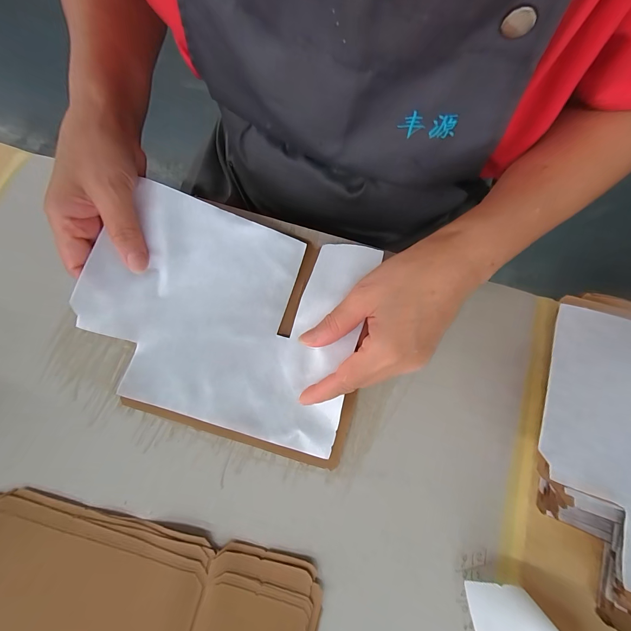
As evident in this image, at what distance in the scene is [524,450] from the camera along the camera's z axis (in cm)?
25.7

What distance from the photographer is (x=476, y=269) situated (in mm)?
207

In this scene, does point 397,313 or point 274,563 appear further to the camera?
point 274,563

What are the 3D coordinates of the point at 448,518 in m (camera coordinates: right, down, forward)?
(0.105, 0.160, 0.244)

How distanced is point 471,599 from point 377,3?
366 millimetres

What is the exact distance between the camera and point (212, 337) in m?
0.28

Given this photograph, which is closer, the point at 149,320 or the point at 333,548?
the point at 333,548

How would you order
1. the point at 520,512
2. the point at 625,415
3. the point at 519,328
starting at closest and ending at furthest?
the point at 625,415 < the point at 520,512 < the point at 519,328

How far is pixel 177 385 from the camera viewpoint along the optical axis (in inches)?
10.44

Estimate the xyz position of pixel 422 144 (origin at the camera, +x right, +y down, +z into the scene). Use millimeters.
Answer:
(78, -125, 226)

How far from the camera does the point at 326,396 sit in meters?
0.23

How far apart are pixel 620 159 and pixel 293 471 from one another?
1.114ft

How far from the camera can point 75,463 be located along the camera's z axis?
249 mm

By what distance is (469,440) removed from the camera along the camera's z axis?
10.26 inches

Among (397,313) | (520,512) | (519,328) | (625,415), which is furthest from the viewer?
(519,328)

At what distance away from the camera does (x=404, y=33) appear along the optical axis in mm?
153

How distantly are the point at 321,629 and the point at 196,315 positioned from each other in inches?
10.04

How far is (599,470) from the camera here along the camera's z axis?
0.21 meters

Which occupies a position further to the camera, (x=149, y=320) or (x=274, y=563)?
(x=149, y=320)

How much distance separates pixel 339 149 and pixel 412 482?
0.896ft

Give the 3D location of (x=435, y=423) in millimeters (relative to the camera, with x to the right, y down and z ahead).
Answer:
(103, 93, 265)

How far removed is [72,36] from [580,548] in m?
0.57

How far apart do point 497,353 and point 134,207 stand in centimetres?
33.4
